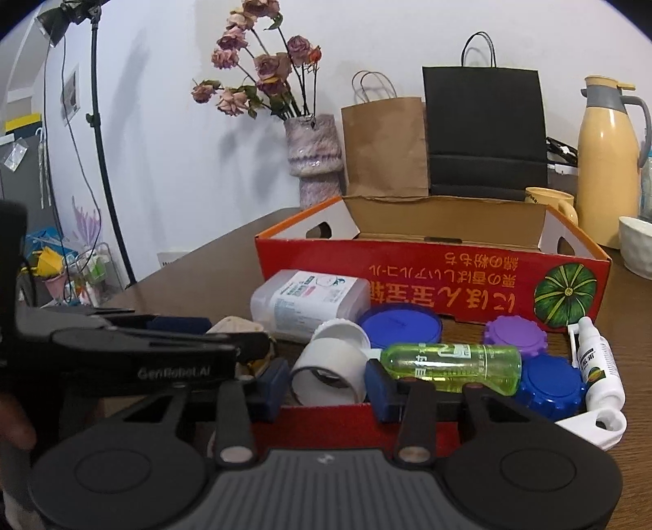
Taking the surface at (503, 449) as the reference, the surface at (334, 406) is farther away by 9.5 cm.
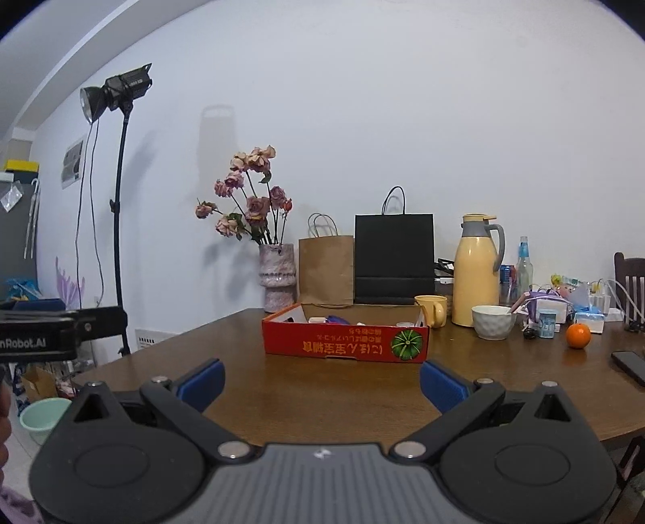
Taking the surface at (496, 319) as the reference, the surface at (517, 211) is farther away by 28.1 cm.
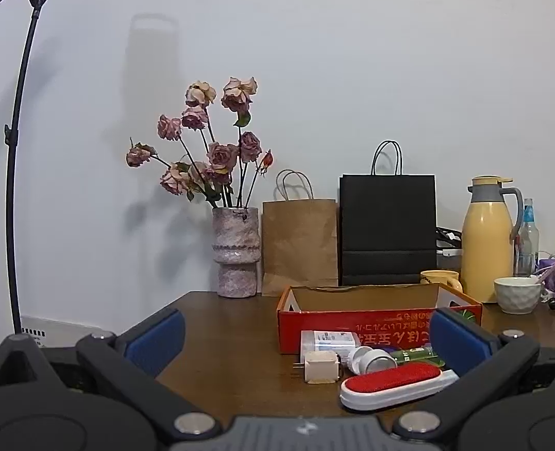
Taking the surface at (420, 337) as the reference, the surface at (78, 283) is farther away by 62.1 cm.
